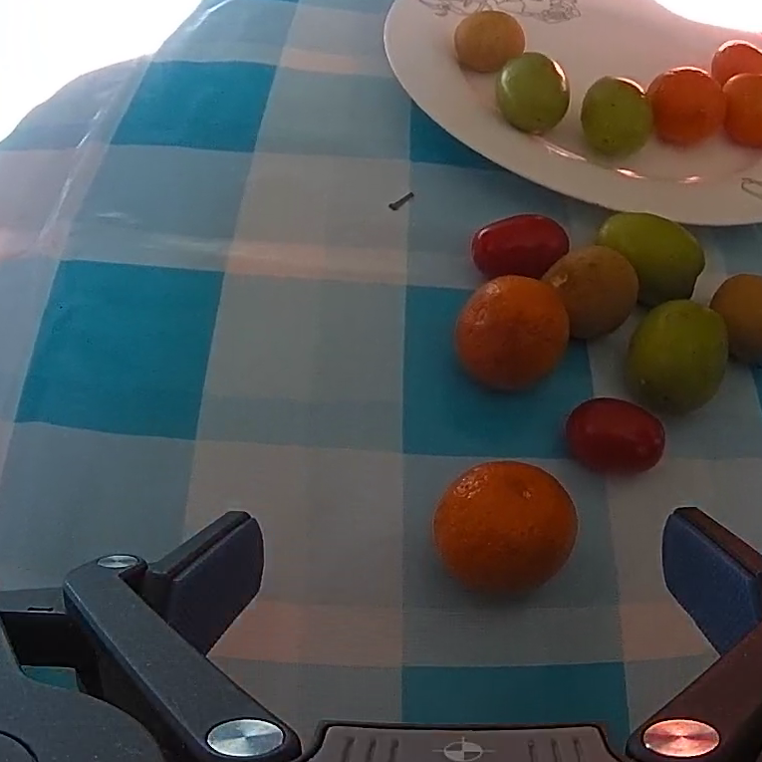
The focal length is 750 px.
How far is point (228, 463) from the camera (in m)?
0.19
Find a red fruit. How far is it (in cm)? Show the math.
Position in the image: (516, 245)
Edge pixels: (471, 245), (569, 247)
Span in the image = sqrt((569 - 471)^2 + (247 - 245)^2) = 98 px
Real span: about 3.1 cm
Distance = focal length * real span / span in the image = 750 * 3.1 / 98 = 23.7 cm
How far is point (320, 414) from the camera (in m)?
0.20
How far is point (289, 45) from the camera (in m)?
0.30
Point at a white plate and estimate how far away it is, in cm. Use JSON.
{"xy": [589, 20], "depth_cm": 34.7}
